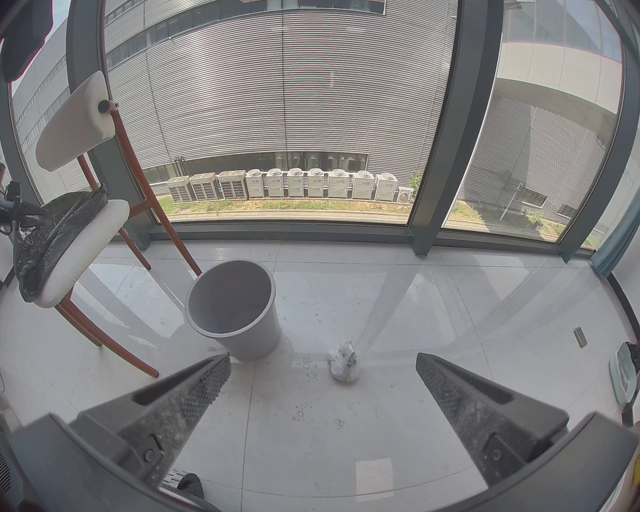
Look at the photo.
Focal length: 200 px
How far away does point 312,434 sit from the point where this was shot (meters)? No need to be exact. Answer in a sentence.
Measured from the camera, point 312,434 is 0.38 m away.

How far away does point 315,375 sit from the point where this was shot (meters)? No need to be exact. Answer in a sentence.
Measured from the camera, point 315,375 is 0.49 m away.

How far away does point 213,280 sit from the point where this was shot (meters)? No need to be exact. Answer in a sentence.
Measured from the camera, point 213,280 is 0.48 m away.

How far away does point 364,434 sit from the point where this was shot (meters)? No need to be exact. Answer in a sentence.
Measured from the camera, point 364,434 is 0.37 m away.

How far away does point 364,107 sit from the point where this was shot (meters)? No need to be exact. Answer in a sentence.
Measured from the camera, point 364,107 is 0.58 m away.

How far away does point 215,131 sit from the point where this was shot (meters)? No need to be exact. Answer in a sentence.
Measured from the camera, point 215,131 is 0.64 m away.

